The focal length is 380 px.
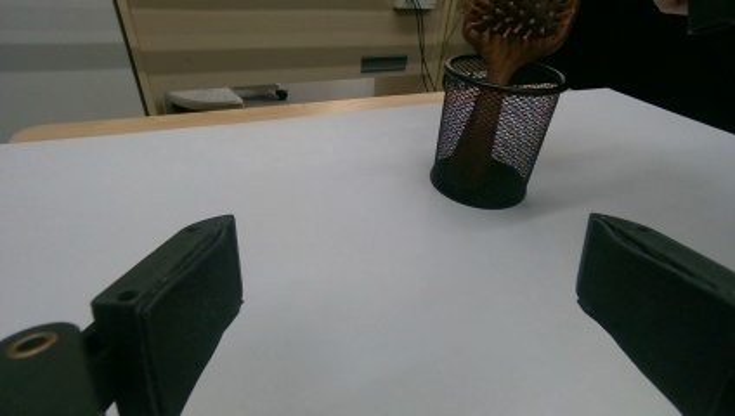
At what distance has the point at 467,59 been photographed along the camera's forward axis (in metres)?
0.30

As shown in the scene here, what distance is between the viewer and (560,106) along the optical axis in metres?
0.52

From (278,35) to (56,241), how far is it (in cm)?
128.2

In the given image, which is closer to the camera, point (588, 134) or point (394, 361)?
point (394, 361)

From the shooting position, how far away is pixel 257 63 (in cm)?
137.0

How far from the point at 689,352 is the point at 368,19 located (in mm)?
1560

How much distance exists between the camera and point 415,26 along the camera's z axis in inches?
59.98

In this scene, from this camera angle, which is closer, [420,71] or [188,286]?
[188,286]

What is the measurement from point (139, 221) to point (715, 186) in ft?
1.65

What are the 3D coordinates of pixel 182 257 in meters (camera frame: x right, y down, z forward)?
(-0.035, 0.009, 0.071)

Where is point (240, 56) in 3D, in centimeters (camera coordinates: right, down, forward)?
(-45.6, -54.1, 133.3)

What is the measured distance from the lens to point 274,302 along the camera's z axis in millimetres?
209

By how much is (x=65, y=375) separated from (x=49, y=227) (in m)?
0.26

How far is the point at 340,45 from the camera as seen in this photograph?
1.46 meters

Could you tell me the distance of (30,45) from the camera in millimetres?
1050

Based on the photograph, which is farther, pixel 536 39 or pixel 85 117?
pixel 85 117

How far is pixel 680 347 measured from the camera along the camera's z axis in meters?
0.07
